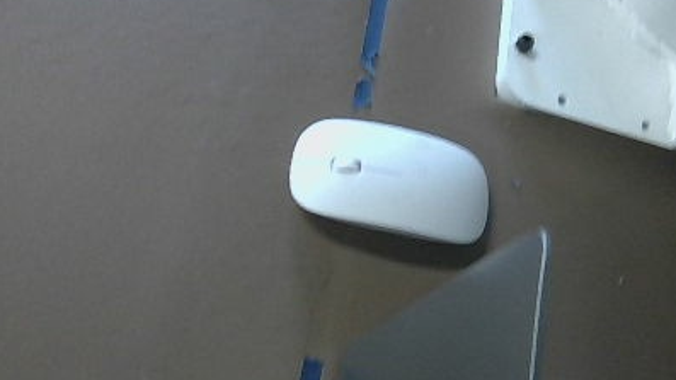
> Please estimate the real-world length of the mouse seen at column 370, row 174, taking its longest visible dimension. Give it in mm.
109 mm
